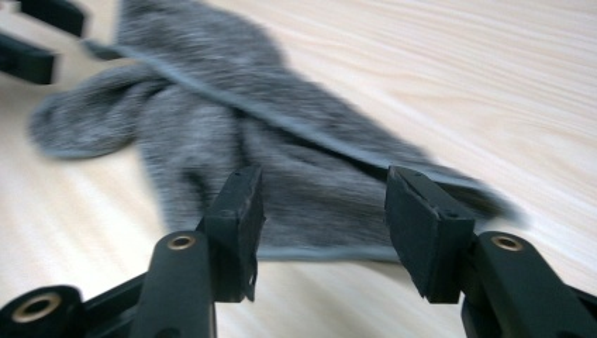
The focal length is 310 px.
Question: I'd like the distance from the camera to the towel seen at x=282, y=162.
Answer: ~17.1 centimetres

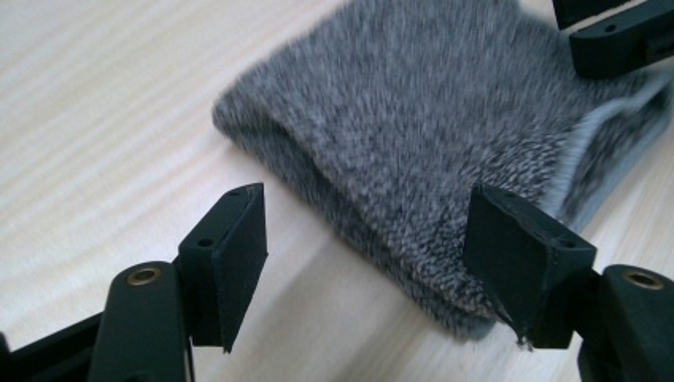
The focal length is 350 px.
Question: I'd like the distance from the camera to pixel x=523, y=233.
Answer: ~7.4 centimetres

